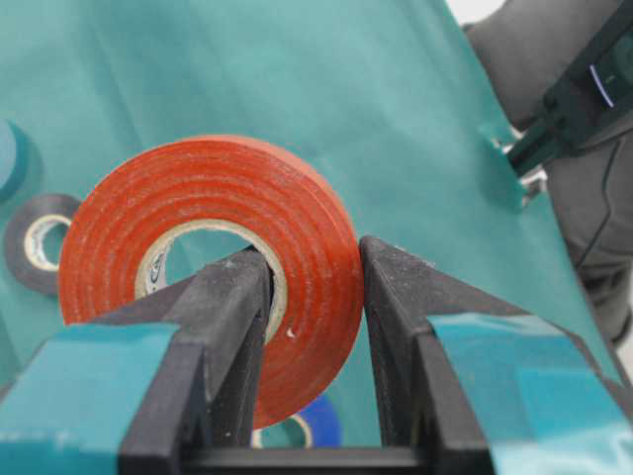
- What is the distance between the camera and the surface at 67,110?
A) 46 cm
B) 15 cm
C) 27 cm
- A
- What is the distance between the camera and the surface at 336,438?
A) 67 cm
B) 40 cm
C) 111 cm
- B
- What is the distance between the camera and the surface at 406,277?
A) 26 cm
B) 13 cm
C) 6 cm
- B
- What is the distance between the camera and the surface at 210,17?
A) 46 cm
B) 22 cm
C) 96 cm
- A
